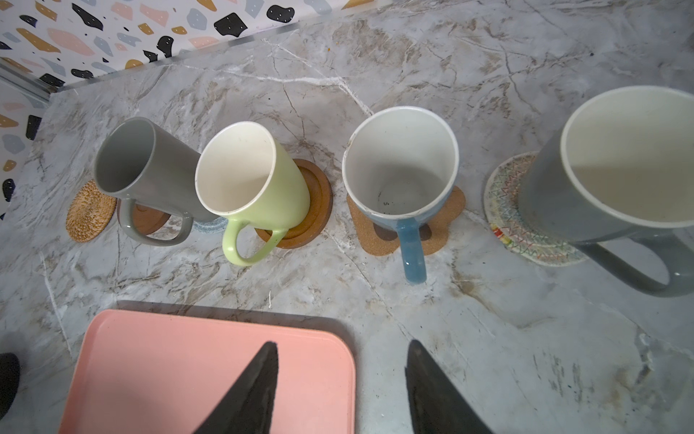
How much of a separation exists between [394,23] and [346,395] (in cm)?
44.0

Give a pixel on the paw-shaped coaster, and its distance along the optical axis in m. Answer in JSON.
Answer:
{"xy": [375, 241], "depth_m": 0.268}

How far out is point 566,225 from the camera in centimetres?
17.0

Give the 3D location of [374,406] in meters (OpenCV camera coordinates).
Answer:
(0.032, 0.172, 0.233)

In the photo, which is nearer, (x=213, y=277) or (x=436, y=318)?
(x=436, y=318)

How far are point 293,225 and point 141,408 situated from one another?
0.923 ft

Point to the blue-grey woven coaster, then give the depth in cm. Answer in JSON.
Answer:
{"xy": [210, 225], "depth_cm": 33.3}

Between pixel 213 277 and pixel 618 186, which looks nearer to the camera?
pixel 618 186

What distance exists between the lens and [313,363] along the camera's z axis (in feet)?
0.837

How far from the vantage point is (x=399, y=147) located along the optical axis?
0.219 m

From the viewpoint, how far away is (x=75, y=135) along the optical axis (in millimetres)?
492

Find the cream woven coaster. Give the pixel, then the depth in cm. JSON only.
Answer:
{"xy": [507, 210], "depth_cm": 23.9}

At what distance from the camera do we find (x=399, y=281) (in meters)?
0.256

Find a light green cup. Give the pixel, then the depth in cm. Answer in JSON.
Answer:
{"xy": [251, 176], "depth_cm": 26.7}

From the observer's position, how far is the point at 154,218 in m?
0.361

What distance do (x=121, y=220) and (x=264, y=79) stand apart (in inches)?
10.66

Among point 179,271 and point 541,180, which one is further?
point 179,271

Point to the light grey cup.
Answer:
(146, 161)

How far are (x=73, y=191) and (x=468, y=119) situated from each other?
26.00 inches

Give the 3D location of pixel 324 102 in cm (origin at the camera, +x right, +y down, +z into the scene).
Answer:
(-2.4, -14.8, 34.3)

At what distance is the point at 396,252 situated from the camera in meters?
0.264

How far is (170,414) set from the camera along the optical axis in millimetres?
284

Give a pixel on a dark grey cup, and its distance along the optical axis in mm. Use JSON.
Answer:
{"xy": [172, 170], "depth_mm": 249}
